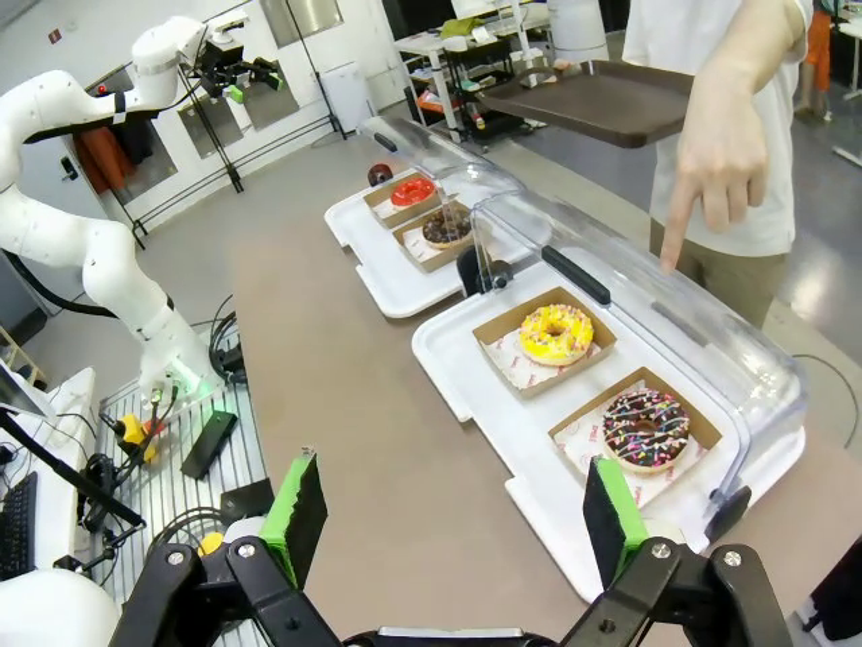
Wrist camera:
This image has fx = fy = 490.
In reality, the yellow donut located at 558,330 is 0.092 metres wide.
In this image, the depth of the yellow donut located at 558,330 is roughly 0.618 metres.
